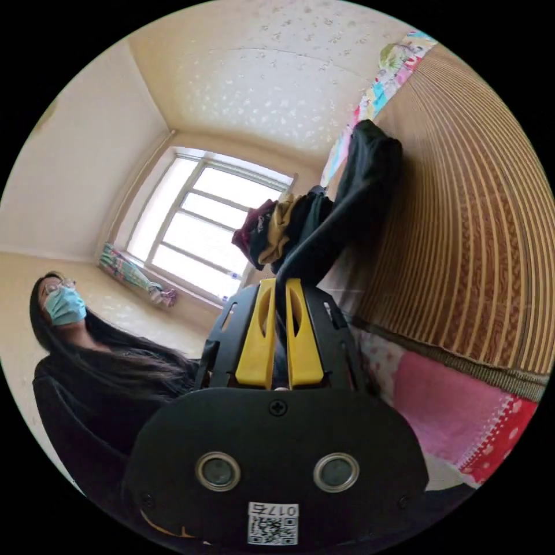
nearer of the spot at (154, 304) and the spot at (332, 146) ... spot at (332, 146)
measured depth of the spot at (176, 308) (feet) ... 5.9
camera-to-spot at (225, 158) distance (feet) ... 5.9
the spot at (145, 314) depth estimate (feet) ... 4.8
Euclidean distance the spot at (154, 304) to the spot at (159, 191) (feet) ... 5.8
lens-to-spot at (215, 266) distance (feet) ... 6.4
